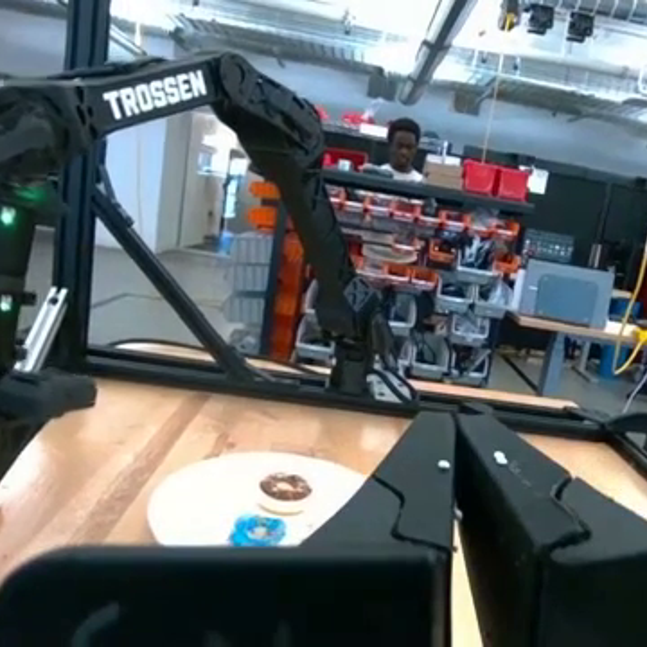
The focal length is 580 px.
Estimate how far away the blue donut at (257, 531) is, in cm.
41.3
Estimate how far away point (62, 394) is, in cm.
36.8
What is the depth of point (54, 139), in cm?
39.1
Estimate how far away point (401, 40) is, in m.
4.725
